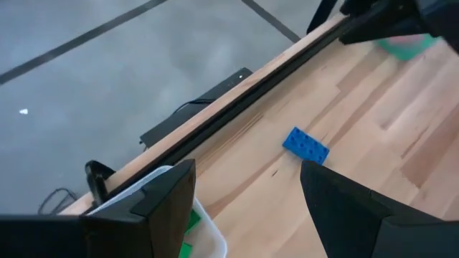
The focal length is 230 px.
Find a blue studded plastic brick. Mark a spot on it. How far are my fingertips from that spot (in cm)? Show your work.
Where the fingertips would meet: pixel (252, 171), depth ≈ 11.0 cm
Blue studded plastic brick: pixel (300, 143), depth ≈ 35.1 cm
Forward = object depth - fingertip depth = 35.1 - 11.0 = 24.1 cm
Right of the fingertips ≈ 9.4 cm
Down from the fingertips ≈ 0.0 cm
Distance = √(forward² + right² + down²) = √(24.1² + 9.4² + 0.0²) = 25.9 cm
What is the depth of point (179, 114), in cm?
76.7
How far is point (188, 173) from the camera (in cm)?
9.0
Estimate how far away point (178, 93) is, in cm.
137.3
